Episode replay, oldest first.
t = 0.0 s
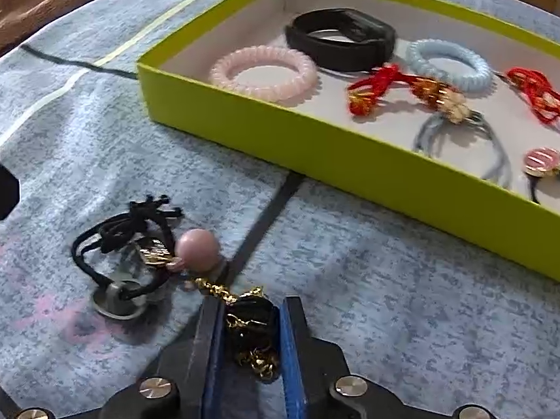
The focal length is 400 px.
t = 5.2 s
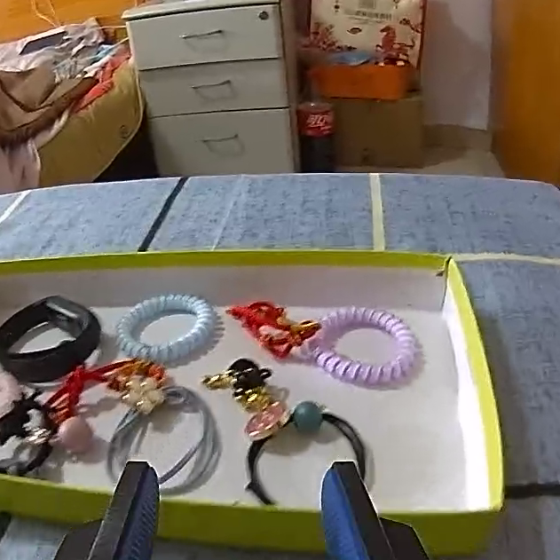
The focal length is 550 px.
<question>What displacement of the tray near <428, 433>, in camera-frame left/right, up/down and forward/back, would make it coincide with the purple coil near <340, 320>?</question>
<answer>Left by 0.029 metres, then up by 0.050 metres, then forward by 0.054 metres.</answer>
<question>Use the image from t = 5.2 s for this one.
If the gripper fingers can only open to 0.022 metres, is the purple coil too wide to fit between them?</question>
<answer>Yes.</answer>
